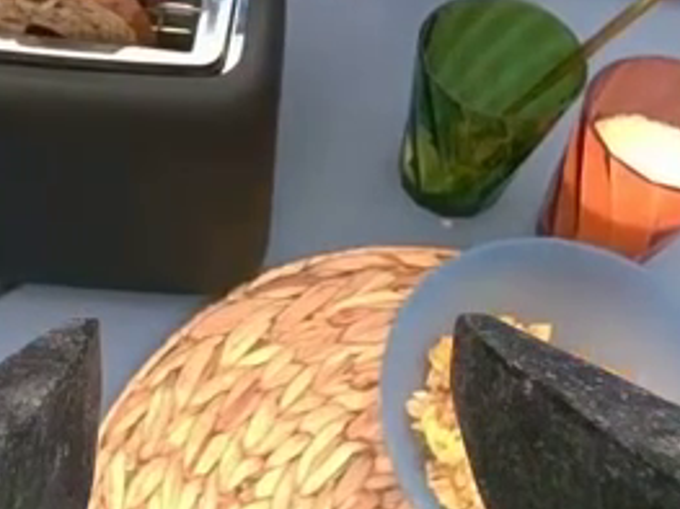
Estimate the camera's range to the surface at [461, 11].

roughly 45.7 cm

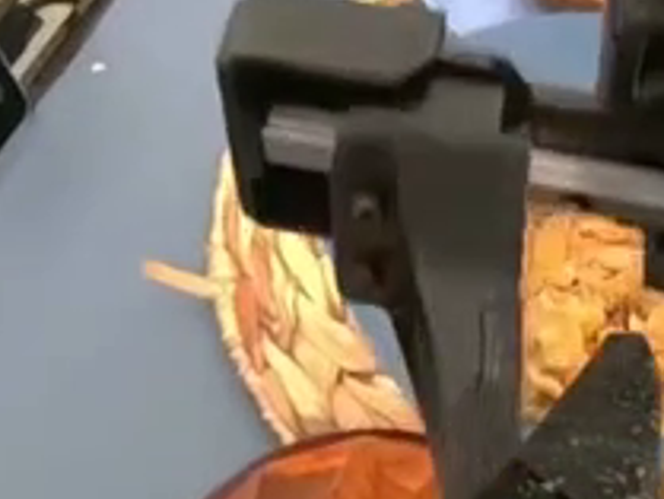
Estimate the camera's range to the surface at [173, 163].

roughly 43.3 cm

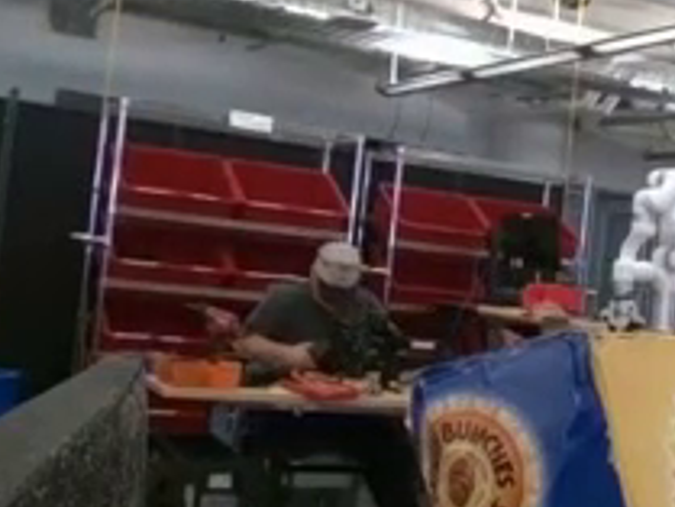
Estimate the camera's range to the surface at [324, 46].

roughly 502.7 cm

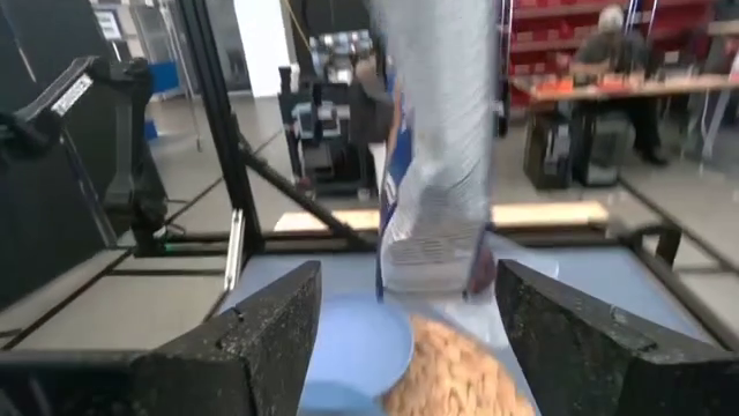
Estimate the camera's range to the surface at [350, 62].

roughly 262.9 cm

